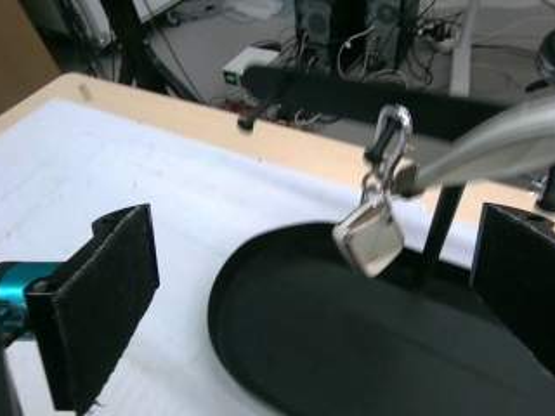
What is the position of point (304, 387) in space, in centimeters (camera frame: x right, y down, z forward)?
(1.9, 13.1, 27.3)

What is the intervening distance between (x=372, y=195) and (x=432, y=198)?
0.654 feet

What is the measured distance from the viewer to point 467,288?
302 mm

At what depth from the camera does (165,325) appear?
1.035 ft

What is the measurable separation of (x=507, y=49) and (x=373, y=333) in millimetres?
1786

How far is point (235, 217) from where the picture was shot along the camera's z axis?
0.384 m

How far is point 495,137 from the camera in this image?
0.148 meters

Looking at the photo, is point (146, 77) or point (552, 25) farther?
point (552, 25)

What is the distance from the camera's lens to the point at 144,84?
134.7 cm

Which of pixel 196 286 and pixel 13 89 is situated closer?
pixel 196 286

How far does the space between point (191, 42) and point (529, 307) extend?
6.962 feet

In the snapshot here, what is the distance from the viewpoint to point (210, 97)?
1584 mm

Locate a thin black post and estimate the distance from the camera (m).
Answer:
(436, 234), 0.246 m

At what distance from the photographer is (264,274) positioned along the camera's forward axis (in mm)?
335

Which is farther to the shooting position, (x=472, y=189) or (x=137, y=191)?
(x=137, y=191)

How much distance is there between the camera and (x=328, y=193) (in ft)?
1.284

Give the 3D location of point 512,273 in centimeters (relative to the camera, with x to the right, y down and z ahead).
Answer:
(5.3, 1.5, 8.4)

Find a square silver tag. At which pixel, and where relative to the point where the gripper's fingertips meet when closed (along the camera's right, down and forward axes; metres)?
[370,238], offset (0.050, 0.011, 0.124)

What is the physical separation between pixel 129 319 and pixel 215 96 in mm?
1606
